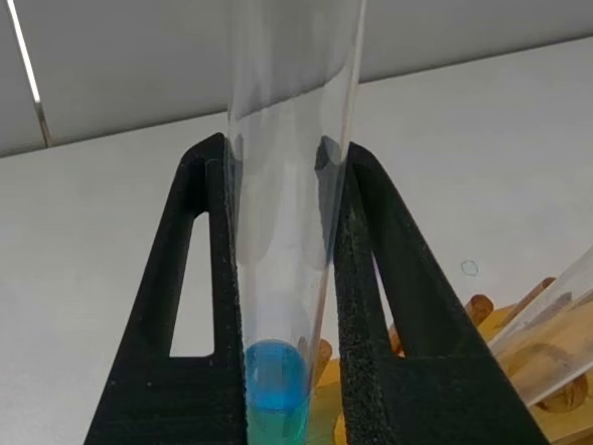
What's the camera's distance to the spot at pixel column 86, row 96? 32.4 cm
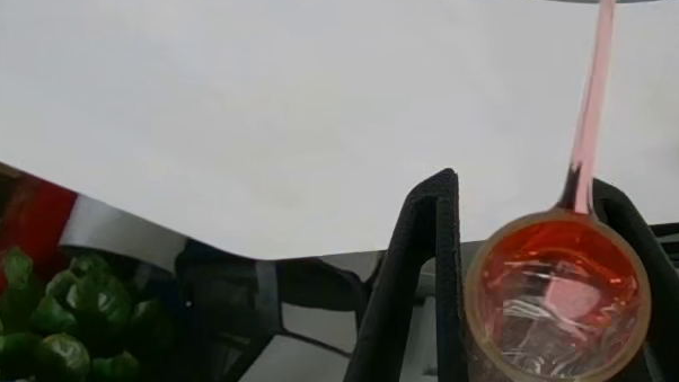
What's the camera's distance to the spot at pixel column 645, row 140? 23.8 cm
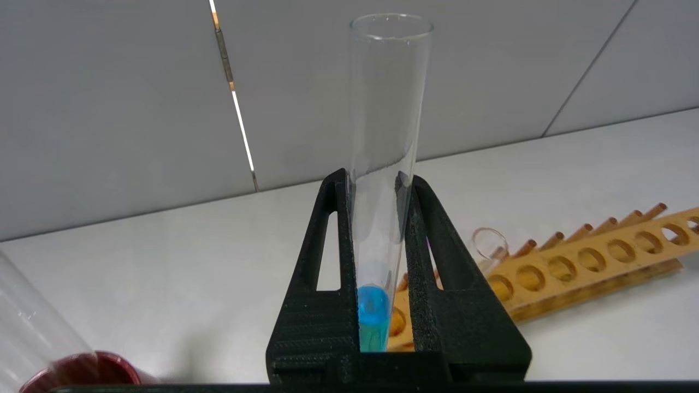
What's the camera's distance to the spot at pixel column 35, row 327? 32.1 cm
